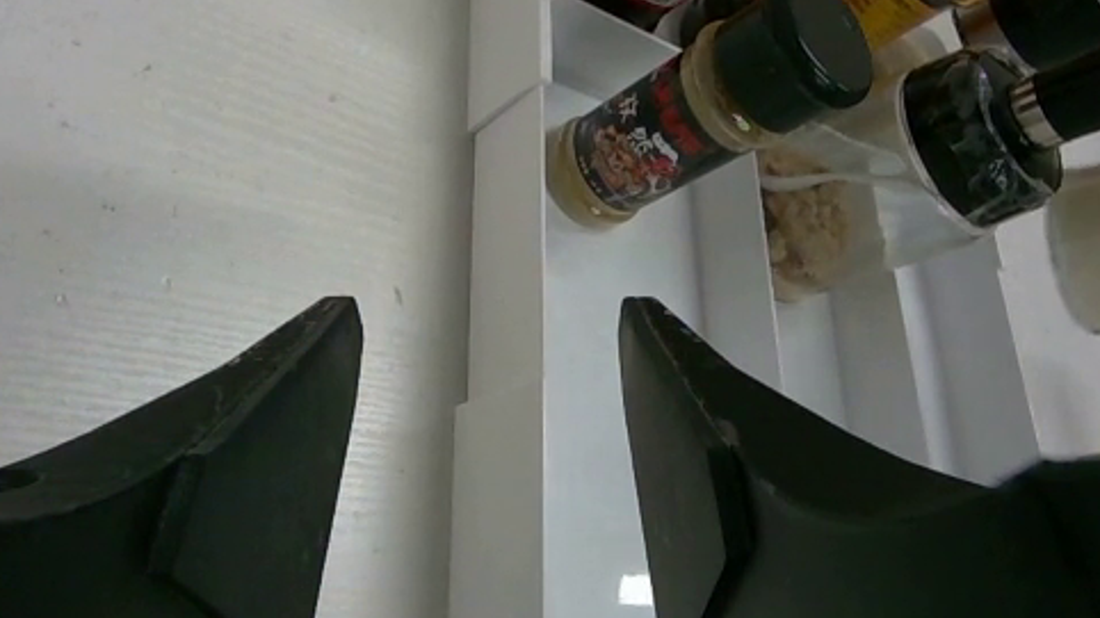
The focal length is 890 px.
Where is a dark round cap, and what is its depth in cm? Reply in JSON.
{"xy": [793, 58], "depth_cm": 22.8}
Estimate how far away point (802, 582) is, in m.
0.06
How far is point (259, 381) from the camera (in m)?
0.10
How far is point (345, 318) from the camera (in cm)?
14.2
